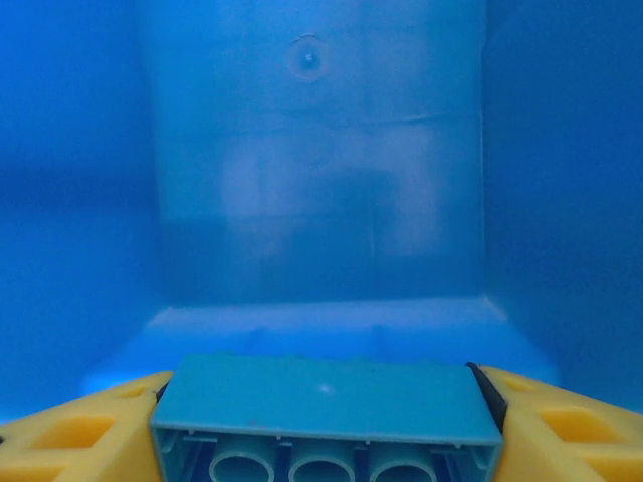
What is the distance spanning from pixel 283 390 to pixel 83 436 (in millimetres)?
36

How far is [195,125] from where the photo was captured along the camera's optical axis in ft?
0.502

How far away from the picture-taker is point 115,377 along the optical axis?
120 mm

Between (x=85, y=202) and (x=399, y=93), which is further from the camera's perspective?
(x=399, y=93)

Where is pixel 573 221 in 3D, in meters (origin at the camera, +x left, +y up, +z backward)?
(-0.062, 0.005, -0.094)

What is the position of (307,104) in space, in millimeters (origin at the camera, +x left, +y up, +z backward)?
(3, 52, -149)

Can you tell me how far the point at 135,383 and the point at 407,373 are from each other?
2.23 inches

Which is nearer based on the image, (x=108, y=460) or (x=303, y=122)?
(x=108, y=460)

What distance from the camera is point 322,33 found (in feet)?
0.479

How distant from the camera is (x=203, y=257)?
0.519 ft

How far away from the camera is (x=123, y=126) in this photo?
135mm

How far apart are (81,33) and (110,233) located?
0.061m

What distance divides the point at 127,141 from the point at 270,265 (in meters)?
0.069

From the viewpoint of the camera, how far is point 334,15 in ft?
0.475

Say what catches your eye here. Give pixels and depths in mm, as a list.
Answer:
- blue bin [311,201]: 153 mm
- light blue brick [327,400]: 73 mm

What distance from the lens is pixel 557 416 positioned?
0.069 metres

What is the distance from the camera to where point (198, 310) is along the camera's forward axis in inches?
6.30
